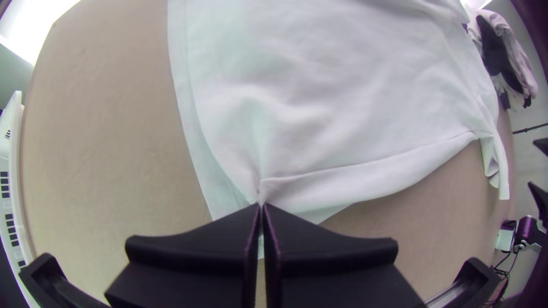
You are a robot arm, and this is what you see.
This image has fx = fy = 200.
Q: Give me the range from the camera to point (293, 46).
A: 15.1 cm from the camera.
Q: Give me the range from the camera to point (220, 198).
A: 13.7 cm from the camera.
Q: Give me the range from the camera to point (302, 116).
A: 14.2 cm from the camera.
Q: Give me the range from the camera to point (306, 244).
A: 4.8 cm from the camera.
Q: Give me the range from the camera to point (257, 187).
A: 13.4 cm from the camera.
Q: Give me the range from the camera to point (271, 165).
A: 13.6 cm from the camera.
